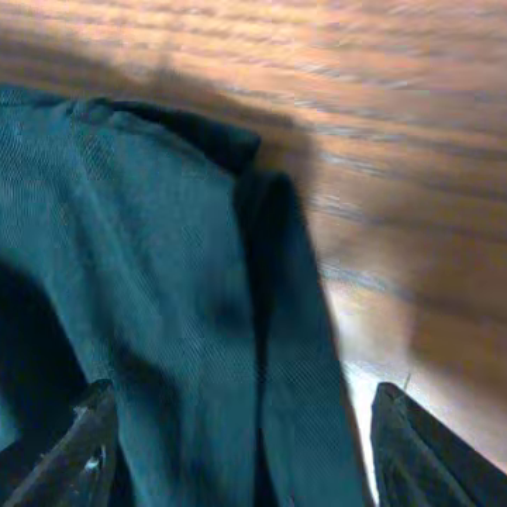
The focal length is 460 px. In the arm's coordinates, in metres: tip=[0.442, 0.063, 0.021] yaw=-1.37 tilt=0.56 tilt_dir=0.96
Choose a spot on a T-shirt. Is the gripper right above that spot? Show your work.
T-shirt: pixel (10, 241)
Spot straight below the gripper: (290, 377)
Error right in the picture ≈ -0.102 m
Error up in the picture ≈ 0.035 m
Picture right, in the arm's axes = (cos(yaw), sin(yaw)) = (cos(-1.37), sin(-1.37)) = (0.199, -0.980)
Picture up, in the arm's axes = (-sin(yaw), cos(yaw)) = (0.980, 0.199)
Move = error right · picture right + error up · picture up = -0.102 · (0.199, -0.980) + 0.035 · (0.980, 0.199) = (0.014, 0.107) m
New position = tip + move = (0.442, 0.063) + (0.014, 0.107) = (0.456, 0.170) m
Distance to move = √(0.014² + 0.107²) = 0.108 m
Lined up (within 0.02 m)? 0.108 ≥ 0.02, so no
